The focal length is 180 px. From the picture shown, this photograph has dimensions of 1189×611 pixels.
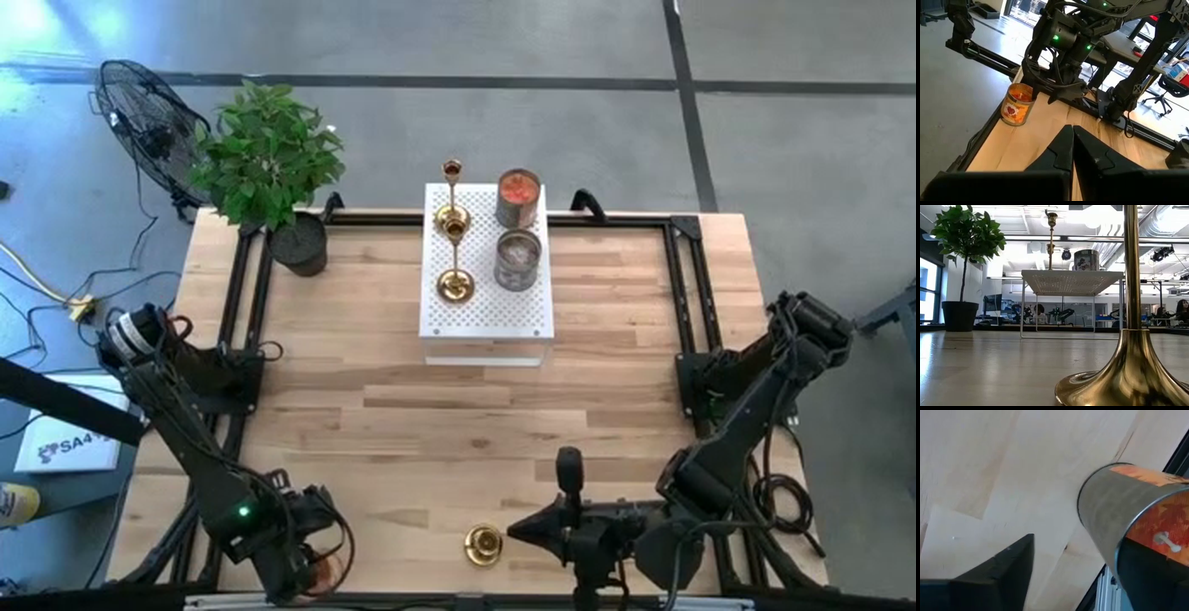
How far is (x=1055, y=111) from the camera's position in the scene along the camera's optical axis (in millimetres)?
606

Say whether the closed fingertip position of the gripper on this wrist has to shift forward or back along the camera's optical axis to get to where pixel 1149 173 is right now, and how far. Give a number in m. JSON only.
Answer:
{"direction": "back", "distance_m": 0.074}

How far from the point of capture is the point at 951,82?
1.648 meters

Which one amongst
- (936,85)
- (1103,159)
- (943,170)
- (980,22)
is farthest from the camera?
(980,22)

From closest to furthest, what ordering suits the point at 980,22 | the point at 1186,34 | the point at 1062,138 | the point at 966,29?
the point at 1062,138 → the point at 1186,34 → the point at 966,29 → the point at 980,22

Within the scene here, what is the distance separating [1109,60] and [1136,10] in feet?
2.223

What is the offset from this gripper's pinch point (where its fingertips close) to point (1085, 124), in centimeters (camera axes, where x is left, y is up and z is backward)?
(-9.4, -6.5, -51.0)

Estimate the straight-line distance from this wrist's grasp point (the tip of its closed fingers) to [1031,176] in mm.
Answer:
77

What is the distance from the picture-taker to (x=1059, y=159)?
6.4 cm

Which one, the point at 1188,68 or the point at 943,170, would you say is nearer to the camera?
the point at 943,170

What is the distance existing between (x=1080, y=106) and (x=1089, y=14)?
0.362 meters

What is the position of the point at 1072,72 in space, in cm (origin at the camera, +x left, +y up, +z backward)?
(-4.2, 6.4, -41.1)

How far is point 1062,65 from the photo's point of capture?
15.97 inches

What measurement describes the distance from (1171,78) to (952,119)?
7.554ft

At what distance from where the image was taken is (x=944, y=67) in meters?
1.750

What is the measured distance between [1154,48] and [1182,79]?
1.933 metres

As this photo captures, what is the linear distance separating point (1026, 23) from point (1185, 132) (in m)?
3.476

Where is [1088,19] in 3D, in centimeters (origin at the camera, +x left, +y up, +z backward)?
(-6.9, 16.2, -35.8)

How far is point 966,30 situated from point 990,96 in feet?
3.983

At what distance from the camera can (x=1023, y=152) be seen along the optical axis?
43.6 centimetres

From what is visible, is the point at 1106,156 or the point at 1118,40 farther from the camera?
the point at 1118,40

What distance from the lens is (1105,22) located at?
0.349 m

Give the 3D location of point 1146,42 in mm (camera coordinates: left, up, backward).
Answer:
(-1564, 983, -3015)

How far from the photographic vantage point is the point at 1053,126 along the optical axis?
1.793 ft

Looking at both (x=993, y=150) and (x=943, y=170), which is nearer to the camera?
(x=993, y=150)

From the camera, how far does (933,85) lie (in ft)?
5.048

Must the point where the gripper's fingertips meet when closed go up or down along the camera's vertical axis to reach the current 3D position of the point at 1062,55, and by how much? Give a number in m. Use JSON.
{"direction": "up", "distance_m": 0.118}
